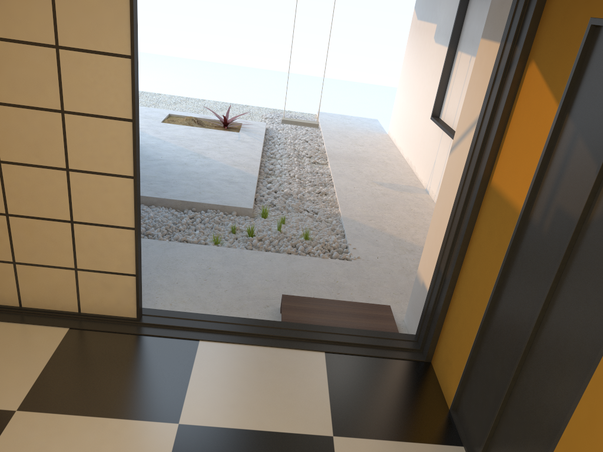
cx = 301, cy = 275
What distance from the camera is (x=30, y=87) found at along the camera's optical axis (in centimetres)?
220

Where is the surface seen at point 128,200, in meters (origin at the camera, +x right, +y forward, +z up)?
(-0.82, 2.45, 0.35)

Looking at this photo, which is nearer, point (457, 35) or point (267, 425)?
point (267, 425)

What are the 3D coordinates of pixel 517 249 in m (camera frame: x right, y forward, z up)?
(0.85, 2.05, 0.10)

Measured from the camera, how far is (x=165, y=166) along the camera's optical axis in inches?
208

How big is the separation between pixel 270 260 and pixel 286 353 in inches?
51.3

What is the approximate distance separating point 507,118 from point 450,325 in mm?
1014

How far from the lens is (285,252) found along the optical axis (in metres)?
4.06

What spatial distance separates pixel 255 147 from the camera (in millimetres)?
6327

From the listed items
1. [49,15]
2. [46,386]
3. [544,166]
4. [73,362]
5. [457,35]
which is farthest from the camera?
[457,35]

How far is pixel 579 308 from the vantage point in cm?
162

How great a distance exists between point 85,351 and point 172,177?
9.29 feet

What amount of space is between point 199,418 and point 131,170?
1.15 metres

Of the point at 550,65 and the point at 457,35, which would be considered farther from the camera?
the point at 457,35

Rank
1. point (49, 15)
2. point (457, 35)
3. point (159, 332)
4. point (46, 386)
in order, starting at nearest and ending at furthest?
point (49, 15) < point (46, 386) < point (159, 332) < point (457, 35)

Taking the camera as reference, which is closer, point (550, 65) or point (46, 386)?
point (550, 65)

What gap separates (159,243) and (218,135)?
3106mm

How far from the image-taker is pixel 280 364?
2637 mm

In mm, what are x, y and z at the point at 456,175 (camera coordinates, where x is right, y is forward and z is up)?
(817, 2739, 524)

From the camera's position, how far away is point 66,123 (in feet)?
7.46

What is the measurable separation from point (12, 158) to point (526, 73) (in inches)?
88.1

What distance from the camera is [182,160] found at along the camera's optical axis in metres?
5.50

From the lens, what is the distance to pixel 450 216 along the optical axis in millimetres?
2670
